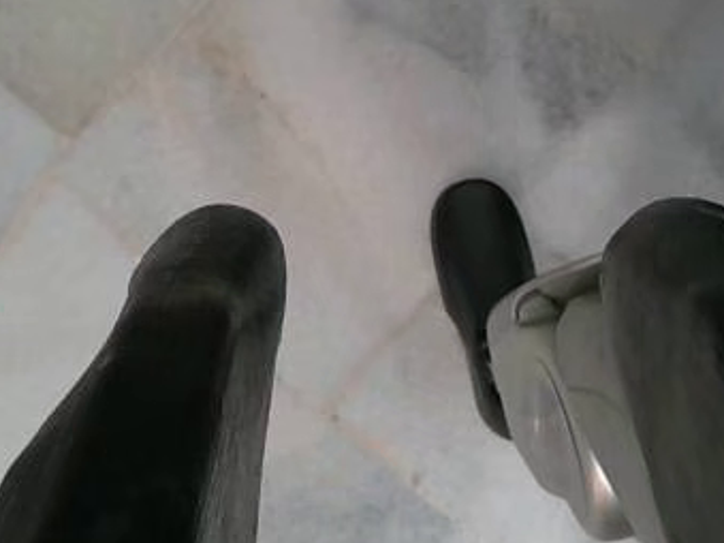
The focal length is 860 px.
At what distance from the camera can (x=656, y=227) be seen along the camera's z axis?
3.68 inches

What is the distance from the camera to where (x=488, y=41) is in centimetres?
61.1

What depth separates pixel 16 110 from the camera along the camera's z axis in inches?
24.45

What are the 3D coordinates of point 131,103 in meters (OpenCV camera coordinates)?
(-0.167, -0.122, 0.619)

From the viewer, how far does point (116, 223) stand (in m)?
0.630

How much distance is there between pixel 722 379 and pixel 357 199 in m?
0.558

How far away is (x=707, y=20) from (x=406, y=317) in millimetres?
310

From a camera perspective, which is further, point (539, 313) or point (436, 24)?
point (436, 24)

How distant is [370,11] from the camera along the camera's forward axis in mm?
610

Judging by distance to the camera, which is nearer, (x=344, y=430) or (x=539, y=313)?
(x=539, y=313)

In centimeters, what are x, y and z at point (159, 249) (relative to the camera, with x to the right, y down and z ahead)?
(-2.2, -0.3, 9.5)

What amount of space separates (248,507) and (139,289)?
0.077ft

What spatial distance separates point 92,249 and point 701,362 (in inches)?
23.68

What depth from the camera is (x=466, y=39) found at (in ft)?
2.006

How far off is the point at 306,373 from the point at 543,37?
30.1 centimetres

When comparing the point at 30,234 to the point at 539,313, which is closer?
the point at 539,313

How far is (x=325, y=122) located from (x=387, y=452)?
0.247 metres

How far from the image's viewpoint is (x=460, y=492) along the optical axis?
2.129 ft

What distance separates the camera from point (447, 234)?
0.613m

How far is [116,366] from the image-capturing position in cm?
7.0

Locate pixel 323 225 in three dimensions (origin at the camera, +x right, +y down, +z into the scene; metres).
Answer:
(-0.027, -0.034, 0.628)
